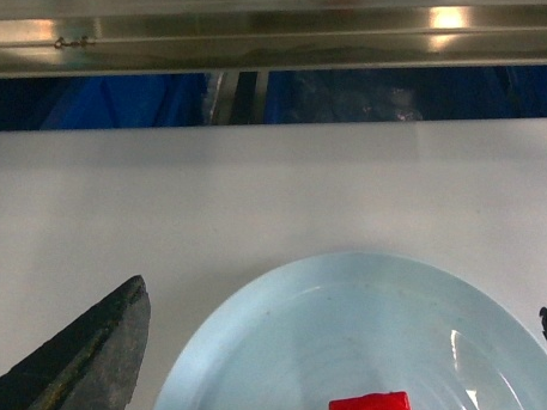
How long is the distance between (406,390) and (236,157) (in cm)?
17.2

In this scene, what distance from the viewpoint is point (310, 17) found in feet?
0.723

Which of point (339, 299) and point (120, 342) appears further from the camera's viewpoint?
point (339, 299)

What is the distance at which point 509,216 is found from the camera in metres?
0.273

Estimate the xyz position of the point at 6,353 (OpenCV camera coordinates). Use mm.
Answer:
(-134, 75, 254)

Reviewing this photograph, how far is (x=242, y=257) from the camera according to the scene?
27.0 centimetres

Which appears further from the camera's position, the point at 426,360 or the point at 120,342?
the point at 426,360

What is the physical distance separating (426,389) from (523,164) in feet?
0.521

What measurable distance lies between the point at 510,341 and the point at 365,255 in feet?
0.261

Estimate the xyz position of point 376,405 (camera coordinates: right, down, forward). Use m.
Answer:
(0.037, 0.071, 0.171)

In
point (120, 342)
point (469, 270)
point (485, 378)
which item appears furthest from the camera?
point (469, 270)

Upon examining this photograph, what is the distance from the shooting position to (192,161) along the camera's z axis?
31.5cm

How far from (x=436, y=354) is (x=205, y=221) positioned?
0.145 metres

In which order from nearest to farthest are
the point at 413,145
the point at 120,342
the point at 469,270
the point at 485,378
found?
the point at 120,342 → the point at 485,378 → the point at 469,270 → the point at 413,145

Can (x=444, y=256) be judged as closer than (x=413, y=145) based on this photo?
Yes

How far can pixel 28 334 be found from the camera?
0.848ft

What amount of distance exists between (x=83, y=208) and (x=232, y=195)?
0.092 meters

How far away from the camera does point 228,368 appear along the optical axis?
9.20 inches

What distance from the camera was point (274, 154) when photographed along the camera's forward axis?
313mm

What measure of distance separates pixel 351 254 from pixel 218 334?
0.254 feet

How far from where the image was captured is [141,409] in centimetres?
23.0

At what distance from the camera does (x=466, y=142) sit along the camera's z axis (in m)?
0.307

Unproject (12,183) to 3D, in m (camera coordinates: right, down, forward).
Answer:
(-0.166, -0.014, 0.318)
